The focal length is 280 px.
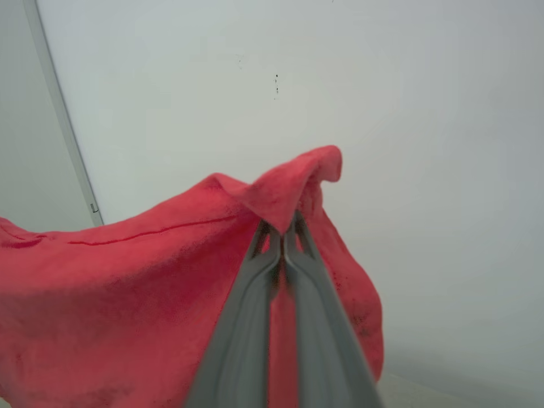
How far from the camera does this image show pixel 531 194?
16.86 inches

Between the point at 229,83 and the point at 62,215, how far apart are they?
810 millimetres

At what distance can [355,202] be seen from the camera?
571mm

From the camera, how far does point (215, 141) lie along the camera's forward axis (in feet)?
2.26

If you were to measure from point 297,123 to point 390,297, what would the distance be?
43.1cm

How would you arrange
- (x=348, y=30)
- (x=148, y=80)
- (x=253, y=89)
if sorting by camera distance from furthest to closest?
1. (x=148, y=80)
2. (x=253, y=89)
3. (x=348, y=30)

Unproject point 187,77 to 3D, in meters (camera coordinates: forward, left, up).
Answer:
(0.664, 0.204, 0.305)

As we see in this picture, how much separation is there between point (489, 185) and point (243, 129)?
493 mm

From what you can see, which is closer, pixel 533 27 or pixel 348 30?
pixel 533 27

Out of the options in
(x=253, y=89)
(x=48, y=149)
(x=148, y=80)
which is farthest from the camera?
(x=48, y=149)

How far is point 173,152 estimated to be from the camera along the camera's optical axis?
763 mm

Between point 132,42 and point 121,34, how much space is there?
0.141ft

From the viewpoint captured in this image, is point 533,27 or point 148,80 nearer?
point 533,27

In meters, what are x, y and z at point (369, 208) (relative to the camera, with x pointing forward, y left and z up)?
(0.562, -0.198, -0.008)

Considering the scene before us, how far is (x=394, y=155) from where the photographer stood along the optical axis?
1.665ft

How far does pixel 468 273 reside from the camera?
51.5 centimetres

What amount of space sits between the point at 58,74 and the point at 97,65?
0.21 metres

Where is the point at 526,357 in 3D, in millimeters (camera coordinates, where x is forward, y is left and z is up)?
(513, -503, -305)

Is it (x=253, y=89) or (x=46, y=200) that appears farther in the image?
(x=46, y=200)

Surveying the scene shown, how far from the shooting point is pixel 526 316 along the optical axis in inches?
19.29

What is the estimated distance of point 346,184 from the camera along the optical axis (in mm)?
566

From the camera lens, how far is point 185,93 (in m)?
0.68

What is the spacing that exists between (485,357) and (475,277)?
0.20m
